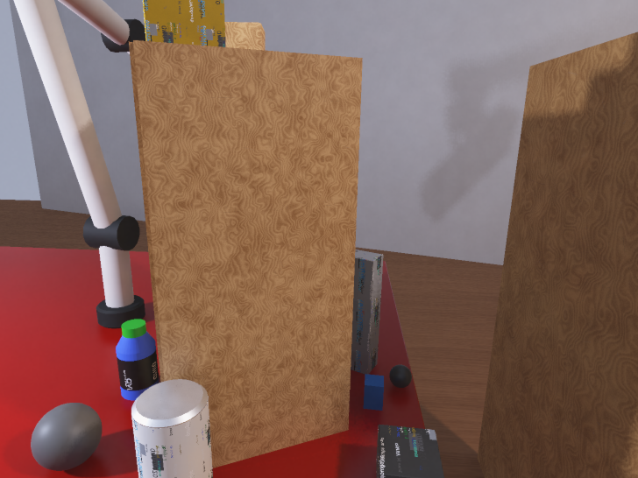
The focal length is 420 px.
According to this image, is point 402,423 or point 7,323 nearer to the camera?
point 402,423

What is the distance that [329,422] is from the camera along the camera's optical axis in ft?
1.656

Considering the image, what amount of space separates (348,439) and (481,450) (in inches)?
38.64

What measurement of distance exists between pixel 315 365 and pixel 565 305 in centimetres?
58.7

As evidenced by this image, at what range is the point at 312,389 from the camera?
48.2cm

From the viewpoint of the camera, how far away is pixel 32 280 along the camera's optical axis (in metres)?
0.976

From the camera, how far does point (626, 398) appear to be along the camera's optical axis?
0.631 m

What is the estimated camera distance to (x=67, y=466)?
435mm

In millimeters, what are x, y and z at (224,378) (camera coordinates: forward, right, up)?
(436, -98, -146)

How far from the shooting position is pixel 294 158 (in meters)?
0.404

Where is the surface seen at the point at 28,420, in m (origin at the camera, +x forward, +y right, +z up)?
(0.526, -0.365, -0.228)

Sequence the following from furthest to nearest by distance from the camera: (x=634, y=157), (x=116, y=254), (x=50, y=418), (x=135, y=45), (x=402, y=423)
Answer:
(x=116, y=254) > (x=634, y=157) > (x=402, y=423) > (x=50, y=418) > (x=135, y=45)

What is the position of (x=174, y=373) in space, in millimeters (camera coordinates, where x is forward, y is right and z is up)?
(414, -143, -133)

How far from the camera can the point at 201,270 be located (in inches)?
15.63

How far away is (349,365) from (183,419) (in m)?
0.203

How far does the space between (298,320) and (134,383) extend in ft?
0.884

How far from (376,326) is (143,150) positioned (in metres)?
0.419

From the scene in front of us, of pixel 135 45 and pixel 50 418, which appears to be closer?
pixel 135 45

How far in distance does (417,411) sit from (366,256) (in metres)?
0.215

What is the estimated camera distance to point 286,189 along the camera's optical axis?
408 mm

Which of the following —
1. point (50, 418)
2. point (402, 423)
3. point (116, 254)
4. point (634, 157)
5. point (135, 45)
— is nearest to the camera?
point (135, 45)

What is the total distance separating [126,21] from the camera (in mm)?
853

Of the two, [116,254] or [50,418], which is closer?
[50,418]
